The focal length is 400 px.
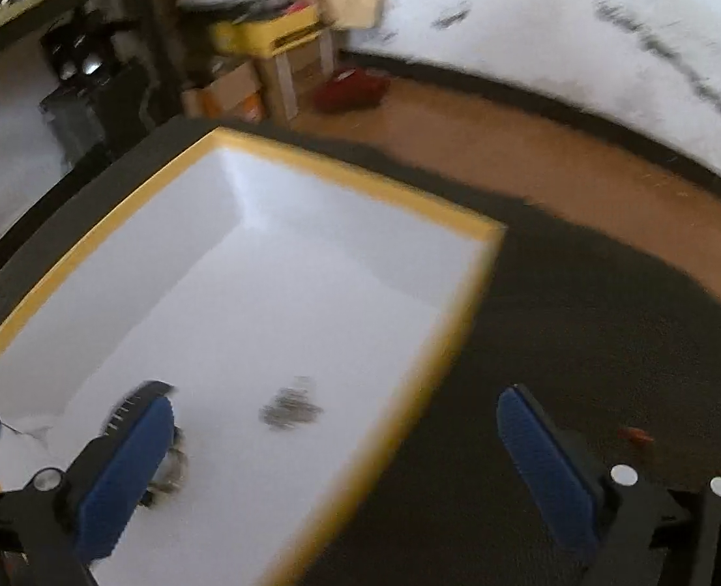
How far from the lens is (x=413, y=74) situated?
1.448m

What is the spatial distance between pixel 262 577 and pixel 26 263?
1.488 ft

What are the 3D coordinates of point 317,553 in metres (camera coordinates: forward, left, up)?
(0.215, 0.025, -0.166)

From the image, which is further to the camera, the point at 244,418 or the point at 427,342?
the point at 427,342

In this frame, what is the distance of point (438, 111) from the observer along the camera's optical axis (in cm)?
133.2

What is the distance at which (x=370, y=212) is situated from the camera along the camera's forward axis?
0.888ft

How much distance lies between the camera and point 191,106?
3.206 ft

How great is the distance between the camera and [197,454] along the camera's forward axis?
252 millimetres

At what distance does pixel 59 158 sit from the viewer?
101.7 cm

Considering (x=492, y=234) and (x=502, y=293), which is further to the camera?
(x=502, y=293)

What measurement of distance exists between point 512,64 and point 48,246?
1.485 m

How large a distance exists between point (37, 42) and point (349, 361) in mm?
1338

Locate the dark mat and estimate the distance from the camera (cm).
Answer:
(598,323), 30.3 cm

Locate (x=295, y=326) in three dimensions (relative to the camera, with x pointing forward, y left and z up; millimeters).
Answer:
(312, 51, -26)

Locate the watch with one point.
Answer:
(169, 468)

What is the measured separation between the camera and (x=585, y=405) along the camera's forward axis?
0.863ft

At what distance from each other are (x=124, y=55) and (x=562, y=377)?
1221mm

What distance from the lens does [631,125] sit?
1115 mm

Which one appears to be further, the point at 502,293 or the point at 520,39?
the point at 520,39

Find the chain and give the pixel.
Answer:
(289, 407)
